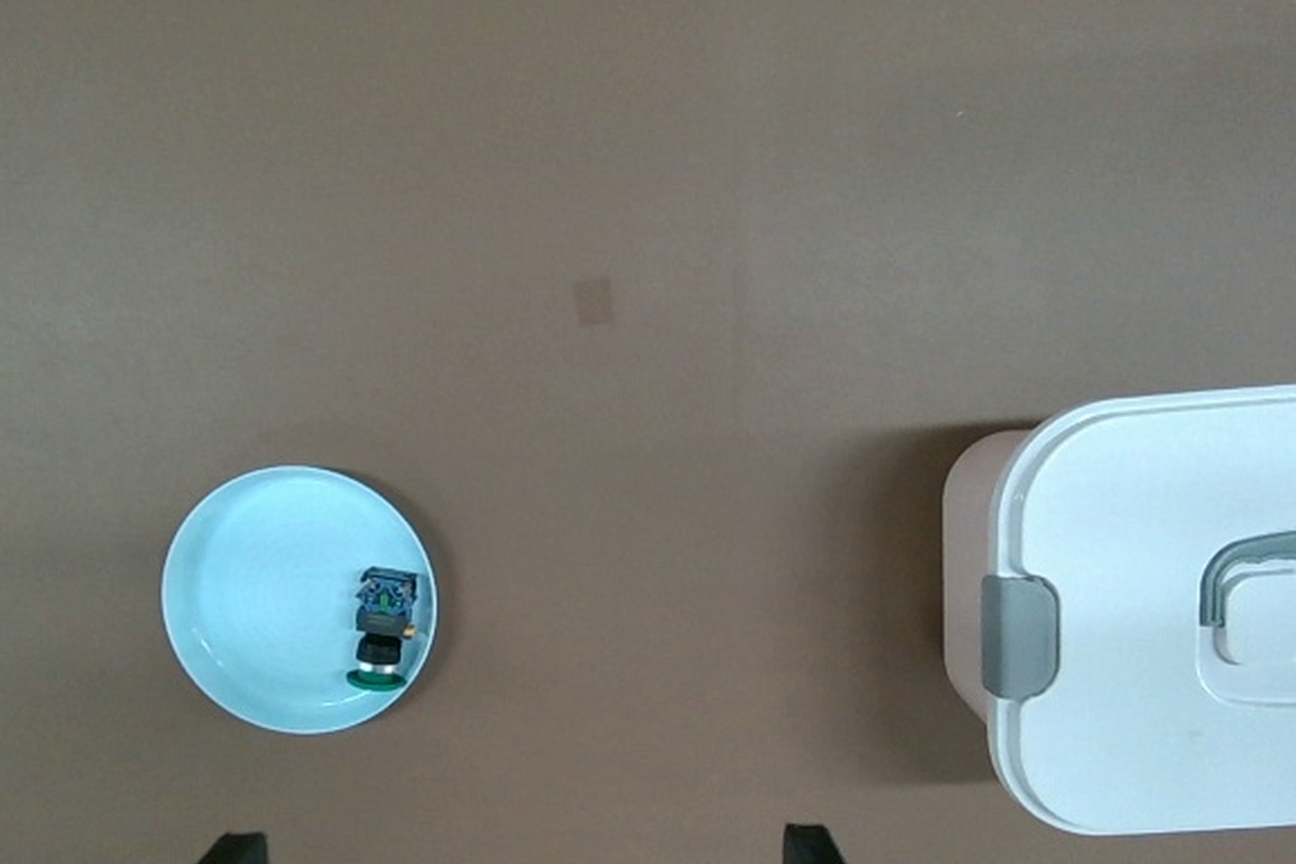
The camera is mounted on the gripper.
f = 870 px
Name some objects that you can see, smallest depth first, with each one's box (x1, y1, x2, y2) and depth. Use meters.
1. white storage box: [945, 387, 1296, 835], 0.440 m
2. small toy figure: [347, 566, 419, 692], 0.573 m
3. light blue plate: [161, 466, 439, 734], 0.598 m

